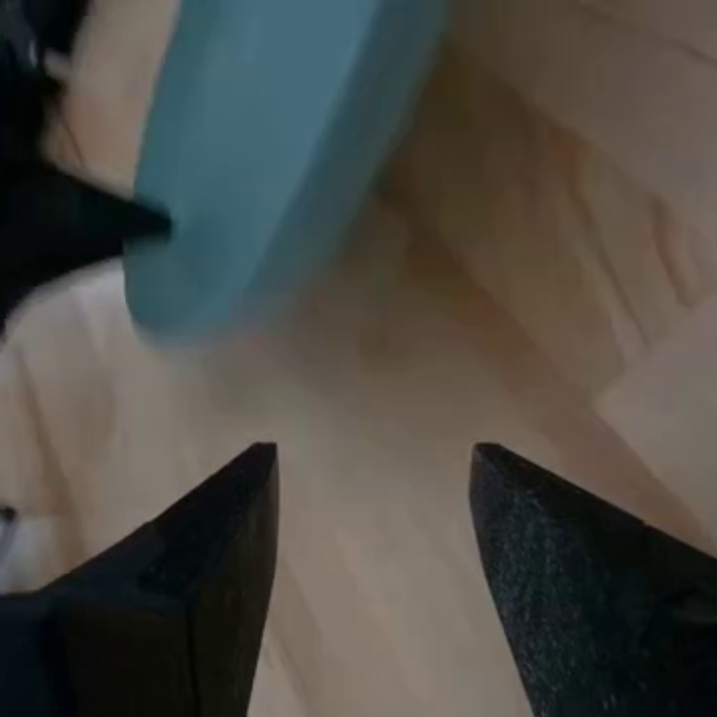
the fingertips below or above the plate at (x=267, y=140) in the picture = below
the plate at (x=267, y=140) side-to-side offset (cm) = left by 3.3
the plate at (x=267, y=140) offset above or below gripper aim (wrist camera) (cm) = up by 5.2
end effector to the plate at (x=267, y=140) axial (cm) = 15.3
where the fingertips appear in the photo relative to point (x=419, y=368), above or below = below
